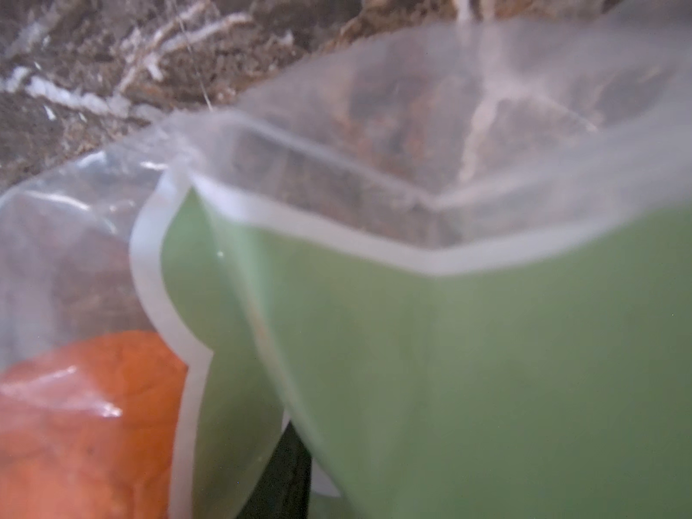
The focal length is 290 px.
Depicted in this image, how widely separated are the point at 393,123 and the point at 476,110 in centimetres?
2.1

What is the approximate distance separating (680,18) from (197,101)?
0.117 metres

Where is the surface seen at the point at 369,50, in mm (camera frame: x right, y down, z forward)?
(6, -49, 73)

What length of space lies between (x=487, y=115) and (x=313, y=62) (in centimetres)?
4.7

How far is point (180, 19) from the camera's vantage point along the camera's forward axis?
7.9cm

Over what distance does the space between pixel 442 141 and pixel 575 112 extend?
0.031 m

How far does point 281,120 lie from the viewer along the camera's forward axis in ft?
0.268

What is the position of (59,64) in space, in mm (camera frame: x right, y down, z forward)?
(-89, -56, 88)

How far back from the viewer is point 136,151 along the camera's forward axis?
92mm

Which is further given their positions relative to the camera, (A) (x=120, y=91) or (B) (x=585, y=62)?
(A) (x=120, y=91)

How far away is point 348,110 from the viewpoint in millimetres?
78

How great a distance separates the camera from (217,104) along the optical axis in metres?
0.083

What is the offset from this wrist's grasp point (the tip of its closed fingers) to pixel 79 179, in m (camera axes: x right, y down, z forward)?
(-0.092, -0.076, 0.004)

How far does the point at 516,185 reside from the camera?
0.076 m

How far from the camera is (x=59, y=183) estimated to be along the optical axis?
0.332ft

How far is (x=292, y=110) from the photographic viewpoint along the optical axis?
81mm

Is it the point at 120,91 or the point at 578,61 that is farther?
the point at 120,91

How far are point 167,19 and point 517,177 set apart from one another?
103 millimetres

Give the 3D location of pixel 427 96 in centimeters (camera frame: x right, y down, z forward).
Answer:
(2.1, -3.9, 7.4)

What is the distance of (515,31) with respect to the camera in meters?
0.067

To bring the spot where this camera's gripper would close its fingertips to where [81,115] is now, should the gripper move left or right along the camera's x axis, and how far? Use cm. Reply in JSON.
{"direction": "left", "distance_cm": 8.5}

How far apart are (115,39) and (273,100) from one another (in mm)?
50

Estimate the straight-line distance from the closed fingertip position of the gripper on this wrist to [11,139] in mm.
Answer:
146
